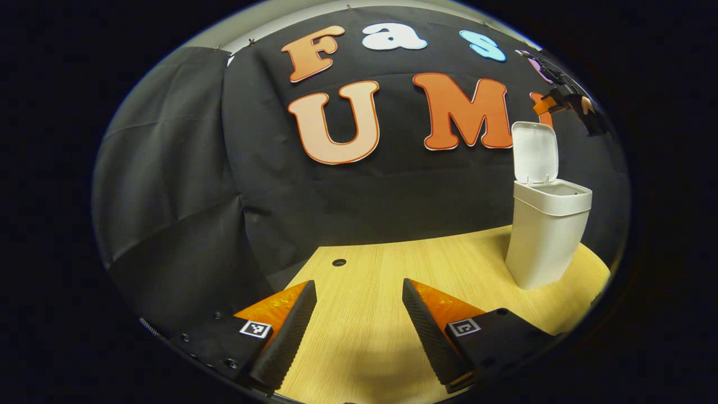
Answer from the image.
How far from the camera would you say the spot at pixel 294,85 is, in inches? 20.7 in.
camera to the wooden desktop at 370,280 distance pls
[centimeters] 56.4 cm.
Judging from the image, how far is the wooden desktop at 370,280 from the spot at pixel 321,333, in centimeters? 26.9 cm.
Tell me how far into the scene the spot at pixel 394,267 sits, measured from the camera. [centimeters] 61.4 cm.
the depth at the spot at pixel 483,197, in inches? 22.5 in.
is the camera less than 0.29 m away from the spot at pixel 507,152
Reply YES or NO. NO.
